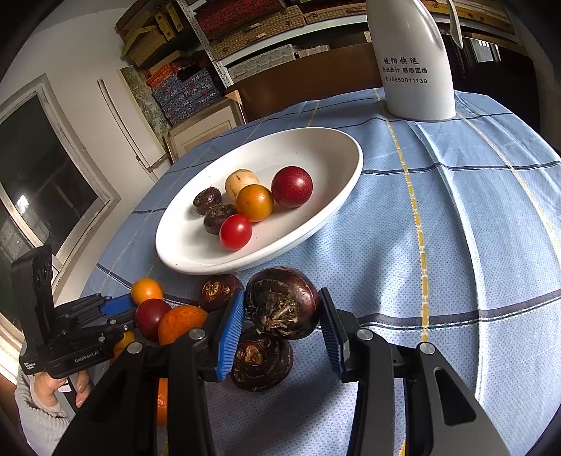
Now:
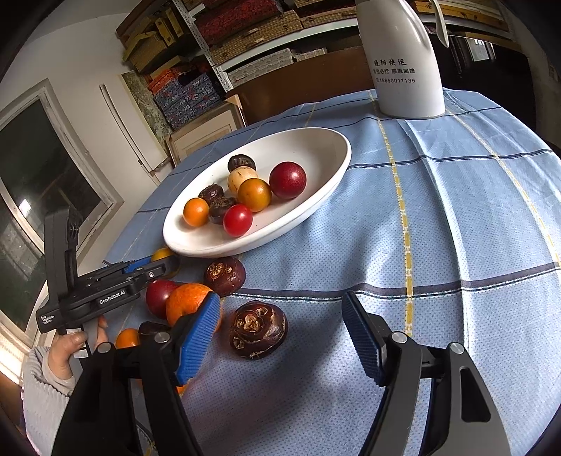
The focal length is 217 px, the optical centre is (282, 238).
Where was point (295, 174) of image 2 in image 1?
[300, 181]
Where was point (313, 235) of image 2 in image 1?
[320, 252]
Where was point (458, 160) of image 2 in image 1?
[473, 169]
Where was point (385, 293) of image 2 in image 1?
[399, 323]
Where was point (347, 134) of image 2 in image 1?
[355, 136]
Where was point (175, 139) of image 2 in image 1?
[173, 135]
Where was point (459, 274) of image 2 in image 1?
[477, 302]
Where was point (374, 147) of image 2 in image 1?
[384, 151]
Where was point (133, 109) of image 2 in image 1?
[131, 104]
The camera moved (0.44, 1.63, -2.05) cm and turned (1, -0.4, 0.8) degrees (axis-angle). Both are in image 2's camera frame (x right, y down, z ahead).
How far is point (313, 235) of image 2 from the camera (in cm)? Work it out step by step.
Match in image 1: (320, 252)
Lens distortion: small
Corrected for the turn = (320, 252) rotated by (-1, 0.4, -0.8) degrees = (322, 255)
Shift in y = 255 − 235 = 20 px
Pixels from centre = 255 − 238 = 17 px
Depth = (focal length × move down − pixels from centre × move ahead) ÷ shift = (217 × 1.63 − 17 × (-2.05)) ÷ 20 = (353.71 − (-34.85)) ÷ 20 = 388.56 ÷ 20 = 19.4 cm
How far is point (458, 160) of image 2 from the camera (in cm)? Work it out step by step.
Match in image 1: (473, 169)
Lens distortion: too large to triangulate
Estimated depth ≈ 17.8 cm
